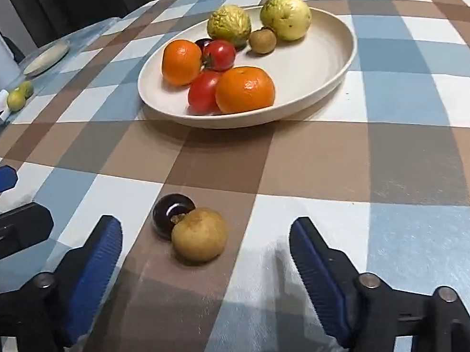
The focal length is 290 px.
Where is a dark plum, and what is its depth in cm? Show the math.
Location: (171, 211)
Edges: (155, 229), (183, 195)
Size in the image = sqrt((183 - 155)^2 + (229 - 195)^2) = 44 px
Real size: about 2.5 cm
Distance = focal length * real size / size in the image = 290 * 2.5 / 44 = 16.5 cm
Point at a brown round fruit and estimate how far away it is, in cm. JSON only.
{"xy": [199, 235], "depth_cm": 13.4}
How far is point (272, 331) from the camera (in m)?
0.11
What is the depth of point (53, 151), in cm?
27.9
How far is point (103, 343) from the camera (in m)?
0.13
